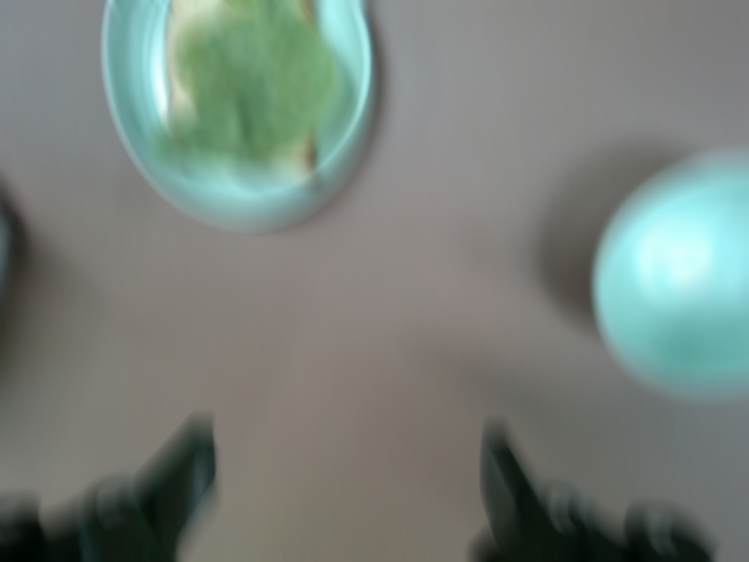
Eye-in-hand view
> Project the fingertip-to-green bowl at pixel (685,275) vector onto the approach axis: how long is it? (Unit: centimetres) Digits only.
15.1
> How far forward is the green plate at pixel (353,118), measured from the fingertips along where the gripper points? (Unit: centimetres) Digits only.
16.3
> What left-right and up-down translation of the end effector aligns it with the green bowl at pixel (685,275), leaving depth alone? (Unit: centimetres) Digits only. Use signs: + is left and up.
[-22.2, 5.6]
